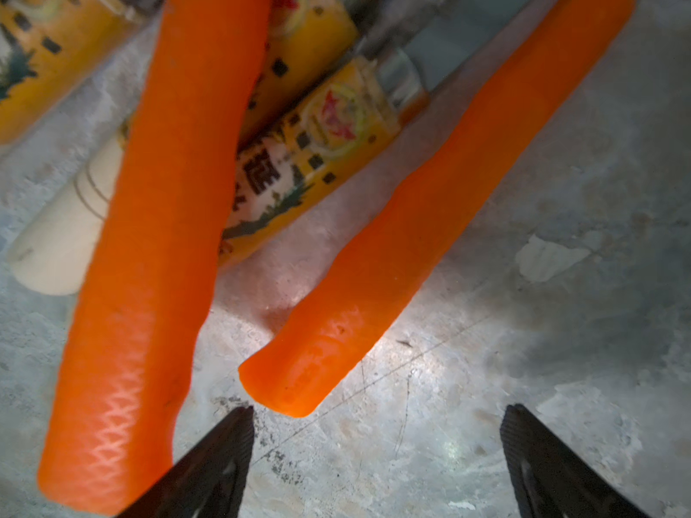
Question: From where this photo was taken, how far away is pixel x=248, y=26 (inches)? Return JSON.
Answer: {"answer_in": 2.2}

Question: From where this photo was taken, how far away is pixel x=515, y=253 (inches)? Return JSON.
Answer: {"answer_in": 3.4}

Question: which one is more distant pixel x=672, y=20 or pixel x=80, y=59
Return JSON.
Answer: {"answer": "pixel x=80, y=59"}

Question: distance camera pixel x=521, y=456
[inches] Return JSON.
Answer: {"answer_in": 3.1}

Question: What distance is there between pixel x=672, y=20 and pixel x=515, y=253 (inches)? Return JSON.
Answer: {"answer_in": 2.4}

Question: Not the pixel distance, the real one: how far is pixel x=521, y=456 from pixel x=286, y=37 (inches)? Return JSON.
Answer: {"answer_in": 4.6}

Question: Is pixel x=286, y=37 in excess of 1.2 inches from the lens? Return JSON.
Answer: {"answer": true}

